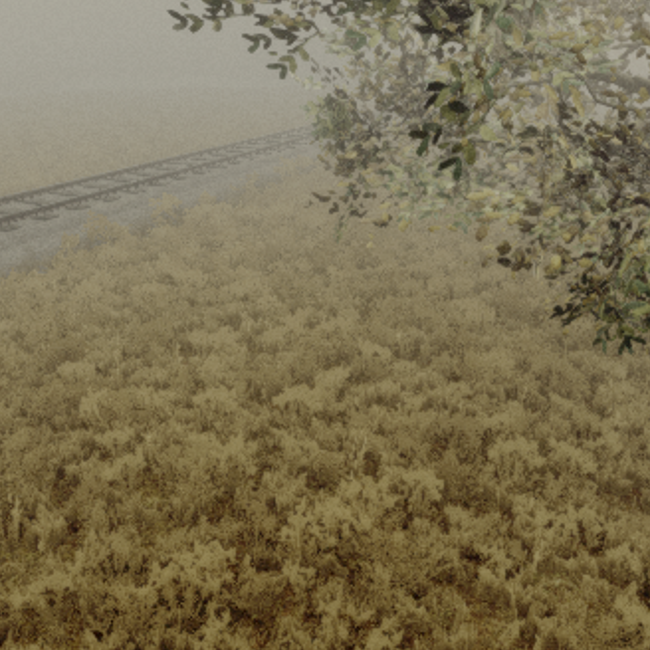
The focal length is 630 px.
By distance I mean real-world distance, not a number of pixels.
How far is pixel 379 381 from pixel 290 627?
179 inches

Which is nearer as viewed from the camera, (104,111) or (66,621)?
(66,621)

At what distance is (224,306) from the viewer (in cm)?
1169

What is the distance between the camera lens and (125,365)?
1020 cm

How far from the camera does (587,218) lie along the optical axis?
6.37 meters

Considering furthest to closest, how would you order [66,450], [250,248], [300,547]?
[250,248] > [66,450] > [300,547]

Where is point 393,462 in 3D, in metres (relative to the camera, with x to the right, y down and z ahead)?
(0.85, 1.61, 7.66)

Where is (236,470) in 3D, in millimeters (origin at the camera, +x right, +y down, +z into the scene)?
(-984, 1665, 7691)

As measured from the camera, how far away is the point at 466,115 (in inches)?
211

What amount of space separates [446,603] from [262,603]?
1.72 metres

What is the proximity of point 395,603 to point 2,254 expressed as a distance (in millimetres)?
11667

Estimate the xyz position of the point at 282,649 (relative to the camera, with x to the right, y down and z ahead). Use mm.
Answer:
(-316, 2648, 5528)

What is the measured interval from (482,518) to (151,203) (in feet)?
45.9

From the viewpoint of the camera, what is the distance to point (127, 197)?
18.1 meters

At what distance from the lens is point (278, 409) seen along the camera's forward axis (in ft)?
30.8

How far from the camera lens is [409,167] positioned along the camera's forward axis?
34.0 ft

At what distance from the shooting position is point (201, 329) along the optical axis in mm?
11579

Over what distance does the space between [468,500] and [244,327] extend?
5.13 m

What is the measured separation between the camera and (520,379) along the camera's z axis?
936 centimetres

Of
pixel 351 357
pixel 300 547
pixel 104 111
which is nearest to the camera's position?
pixel 300 547

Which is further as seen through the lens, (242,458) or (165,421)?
(165,421)

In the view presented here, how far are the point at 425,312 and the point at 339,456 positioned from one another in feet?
13.6

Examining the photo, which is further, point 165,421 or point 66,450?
point 165,421
